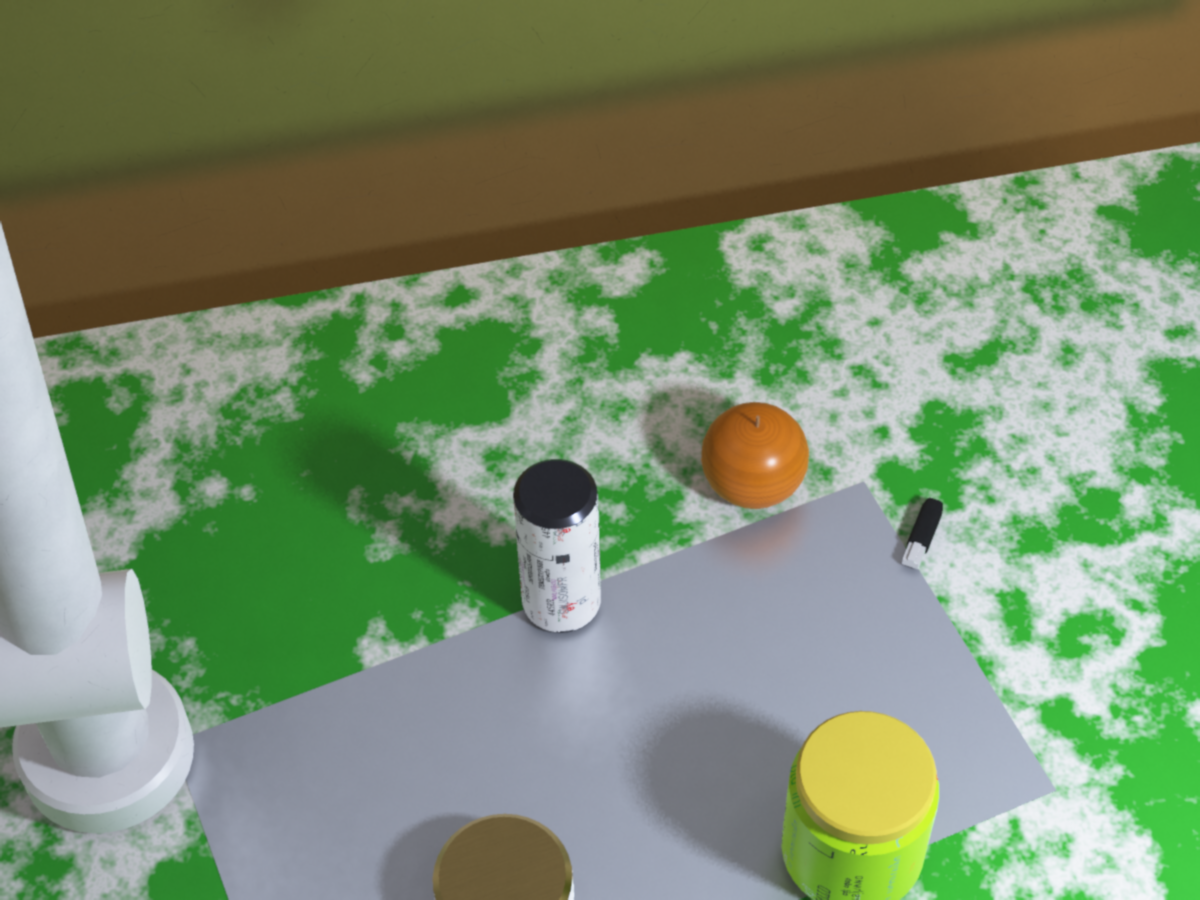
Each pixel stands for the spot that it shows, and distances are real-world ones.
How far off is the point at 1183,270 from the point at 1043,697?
39.4 cm

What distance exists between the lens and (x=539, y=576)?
4.496ft

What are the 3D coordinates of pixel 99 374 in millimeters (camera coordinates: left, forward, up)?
(367, 1562, 55)

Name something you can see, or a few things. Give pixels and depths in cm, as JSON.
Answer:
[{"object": "plug", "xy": [923, 532], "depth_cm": 145.2}]

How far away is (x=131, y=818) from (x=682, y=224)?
2.286ft

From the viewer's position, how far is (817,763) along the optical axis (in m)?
1.247

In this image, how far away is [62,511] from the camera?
1.173 metres

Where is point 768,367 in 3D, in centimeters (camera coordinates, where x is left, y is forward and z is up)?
(-12.3, 155.6, 6.0)

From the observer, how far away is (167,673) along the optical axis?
55.67 inches

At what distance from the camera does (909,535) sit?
1.469 m

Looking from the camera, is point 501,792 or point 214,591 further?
point 214,591

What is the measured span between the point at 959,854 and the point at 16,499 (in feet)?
2.007

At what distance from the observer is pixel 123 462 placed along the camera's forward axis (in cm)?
151.5

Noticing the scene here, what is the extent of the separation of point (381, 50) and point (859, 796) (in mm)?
654

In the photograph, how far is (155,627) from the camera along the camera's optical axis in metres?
1.435

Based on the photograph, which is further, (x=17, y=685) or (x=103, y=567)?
(x=103, y=567)

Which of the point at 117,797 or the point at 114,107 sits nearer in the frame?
the point at 117,797

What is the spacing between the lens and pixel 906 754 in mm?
1249
